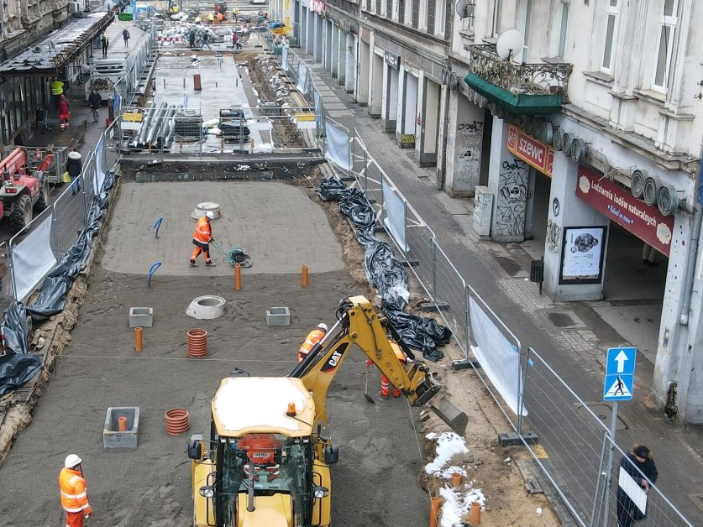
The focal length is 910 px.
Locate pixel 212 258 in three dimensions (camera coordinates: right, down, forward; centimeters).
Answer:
(-352, -12, 2279)

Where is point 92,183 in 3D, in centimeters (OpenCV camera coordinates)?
(-769, -239, 2637)

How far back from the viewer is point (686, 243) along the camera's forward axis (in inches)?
597

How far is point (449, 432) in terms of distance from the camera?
14443 mm

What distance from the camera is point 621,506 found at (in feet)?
38.8

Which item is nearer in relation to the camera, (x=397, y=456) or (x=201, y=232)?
(x=397, y=456)

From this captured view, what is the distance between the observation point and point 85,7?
5555 centimetres

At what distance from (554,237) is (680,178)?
531cm

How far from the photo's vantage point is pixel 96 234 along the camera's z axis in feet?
76.3

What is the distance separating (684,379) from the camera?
1528cm

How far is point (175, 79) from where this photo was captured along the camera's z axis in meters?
55.8

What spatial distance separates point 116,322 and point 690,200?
11.1 metres

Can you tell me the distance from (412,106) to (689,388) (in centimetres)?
2203

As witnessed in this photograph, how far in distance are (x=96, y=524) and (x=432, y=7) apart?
22.9 metres

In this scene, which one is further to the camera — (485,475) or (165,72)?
(165,72)

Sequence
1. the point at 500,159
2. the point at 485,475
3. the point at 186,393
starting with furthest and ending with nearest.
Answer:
1. the point at 500,159
2. the point at 186,393
3. the point at 485,475

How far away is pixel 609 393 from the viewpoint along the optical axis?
11.7m

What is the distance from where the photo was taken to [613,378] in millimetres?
11658

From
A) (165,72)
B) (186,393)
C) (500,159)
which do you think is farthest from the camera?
(165,72)

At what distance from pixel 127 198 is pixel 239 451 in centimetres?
1965

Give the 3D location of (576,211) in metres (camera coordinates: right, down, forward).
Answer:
(4.78, -1.11, 20.33)

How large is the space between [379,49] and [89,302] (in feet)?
78.4

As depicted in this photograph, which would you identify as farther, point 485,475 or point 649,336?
point 649,336
